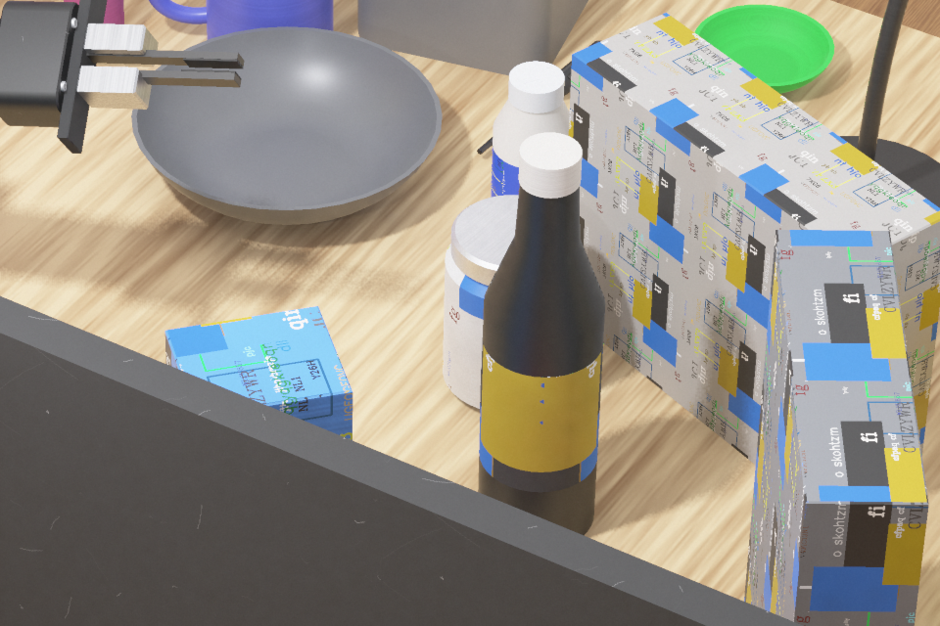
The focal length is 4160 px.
As seen in the photo, which lies farther from the camera: the surface at (283, 173) or the box @ (836, 440)?
The surface at (283, 173) is deeper.
Farther one, the bottle @ (543, 349) or the bowl @ (293, 126)?
The bowl is further.
Tell me the distance between the camera and the surface at (828, 388).
It's 6.0 feet away.
From the camera, how far is the surface at (447, 456)?
It's about 7.1 feet away.
What distance separates the surface at (868, 319) from the camera?
Its depth is about 6.1 feet.
How far is the surface at (225, 207) from me, looking through this camera?
It's roughly 7.4 feet from the lens.
Estimate depth: the surface at (731, 498).
Estimated at 7.0 feet.
